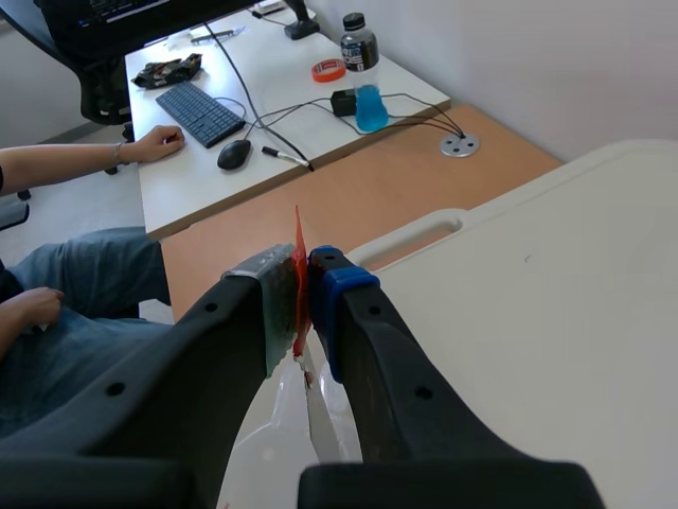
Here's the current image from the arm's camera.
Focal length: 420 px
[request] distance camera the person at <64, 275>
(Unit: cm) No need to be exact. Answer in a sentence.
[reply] Measured from the camera, the person at <64, 275> is 100 cm away.
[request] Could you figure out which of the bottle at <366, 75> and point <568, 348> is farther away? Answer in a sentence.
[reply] In this photo, of the bottle at <366, 75> and point <568, 348>, the more distant one is the bottle at <366, 75>.
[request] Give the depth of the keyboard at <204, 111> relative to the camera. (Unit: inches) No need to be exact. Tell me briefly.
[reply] The keyboard at <204, 111> is at a depth of 43 in.
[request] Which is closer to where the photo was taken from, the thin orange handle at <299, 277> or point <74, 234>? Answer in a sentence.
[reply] In the depth comparison of the thin orange handle at <299, 277> and point <74, 234>, the closer one is the thin orange handle at <299, 277>.
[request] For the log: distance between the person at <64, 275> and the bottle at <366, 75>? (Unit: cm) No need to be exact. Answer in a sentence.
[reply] The segment joining the person at <64, 275> and the bottle at <366, 75> has a length of 85 cm.
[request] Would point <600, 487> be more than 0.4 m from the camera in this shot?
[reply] No
